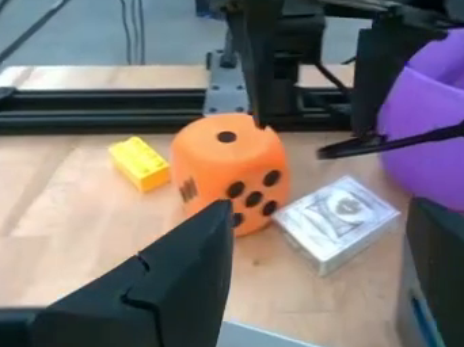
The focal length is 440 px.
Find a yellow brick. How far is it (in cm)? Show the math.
Location: (140, 163)
Edges: (125, 178), (154, 149)
Size in pixels = sqrt((154 - 125)^2 + (178 - 149)^2) = 41 px
True size ≈ 3.9 cm
Distance from the camera = focal length * true size / size in pixels = 440 * 3.9 / 41 = 41.9 cm
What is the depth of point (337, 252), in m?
0.345
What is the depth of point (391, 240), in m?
0.379
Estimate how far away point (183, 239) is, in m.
0.081
